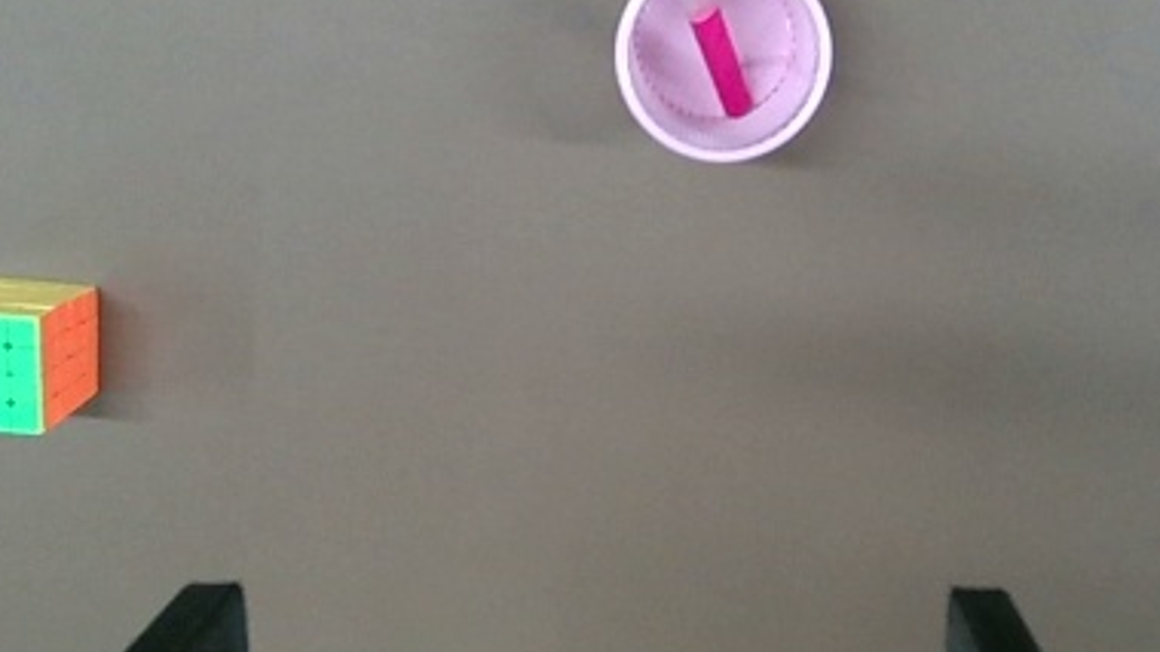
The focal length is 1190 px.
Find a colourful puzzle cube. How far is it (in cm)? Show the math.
Location: (7, 347)
Endpoints: (6, 280), (6, 430)
Span in pixels = 430 − 280 = 150 px
Physical span ≈ 7.7 cm
Distance from the camera = focal length × physical span / span in pixels = 1190 × 7.7 / 150 = 61.1 cm
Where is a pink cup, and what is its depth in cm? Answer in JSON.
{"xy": [757, 16], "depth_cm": 58.1}
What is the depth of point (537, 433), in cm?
63.2
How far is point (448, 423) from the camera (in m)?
0.63
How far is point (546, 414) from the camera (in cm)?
63.0
